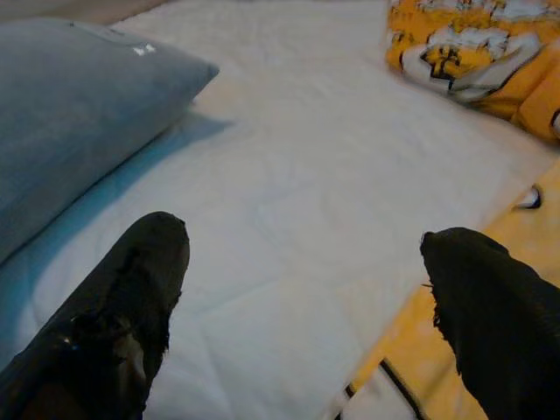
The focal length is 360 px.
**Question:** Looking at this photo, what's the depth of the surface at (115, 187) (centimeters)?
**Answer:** Approximately 38.9 centimeters.

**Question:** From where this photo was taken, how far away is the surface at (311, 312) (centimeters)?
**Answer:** Approximately 27.2 centimeters.

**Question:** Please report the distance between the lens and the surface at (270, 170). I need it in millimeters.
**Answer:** Approximately 403 millimeters.

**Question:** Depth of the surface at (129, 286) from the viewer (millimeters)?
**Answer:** Approximately 67 millimeters.

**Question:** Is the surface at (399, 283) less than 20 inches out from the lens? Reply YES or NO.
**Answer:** YES.

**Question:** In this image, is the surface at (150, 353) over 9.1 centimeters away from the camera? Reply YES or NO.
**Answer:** NO.

